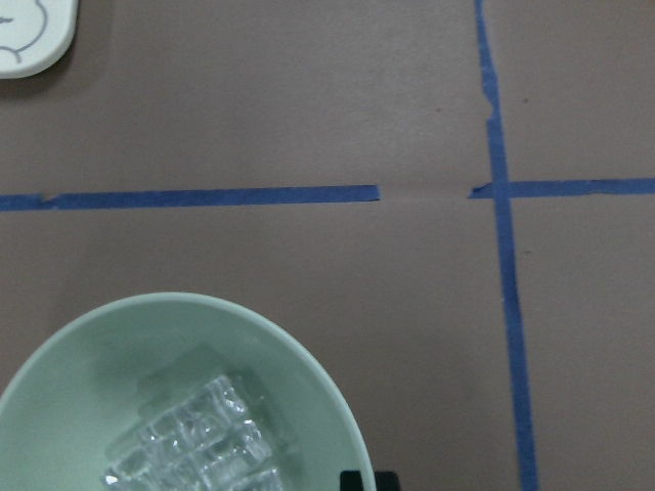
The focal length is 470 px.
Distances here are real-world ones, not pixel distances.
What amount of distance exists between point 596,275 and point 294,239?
0.175 metres

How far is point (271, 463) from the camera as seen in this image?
0.690ft

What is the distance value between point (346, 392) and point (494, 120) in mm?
185

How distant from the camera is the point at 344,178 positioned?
0.919 ft

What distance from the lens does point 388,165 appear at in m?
0.283

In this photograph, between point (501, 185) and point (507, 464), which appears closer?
point (507, 464)

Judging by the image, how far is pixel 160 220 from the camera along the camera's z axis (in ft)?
0.890

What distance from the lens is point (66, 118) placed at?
283 millimetres

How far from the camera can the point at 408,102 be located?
0.292 metres

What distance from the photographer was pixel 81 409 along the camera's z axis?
196 millimetres

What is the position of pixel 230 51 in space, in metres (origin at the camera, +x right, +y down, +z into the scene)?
(-0.061, -0.120, 0.296)

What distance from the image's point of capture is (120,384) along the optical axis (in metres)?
0.202

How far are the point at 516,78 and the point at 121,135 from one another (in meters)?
0.246

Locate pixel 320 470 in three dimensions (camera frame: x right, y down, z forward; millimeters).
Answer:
(-3, 100, 208)

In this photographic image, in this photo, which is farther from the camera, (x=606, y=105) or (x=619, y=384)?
(x=606, y=105)

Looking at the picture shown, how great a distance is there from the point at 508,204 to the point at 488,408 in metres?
0.117

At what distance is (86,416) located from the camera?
0.198 m

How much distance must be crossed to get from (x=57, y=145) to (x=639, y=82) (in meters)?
0.362

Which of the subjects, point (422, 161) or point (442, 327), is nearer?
point (442, 327)

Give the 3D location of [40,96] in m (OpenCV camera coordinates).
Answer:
(-0.174, -0.089, 0.285)
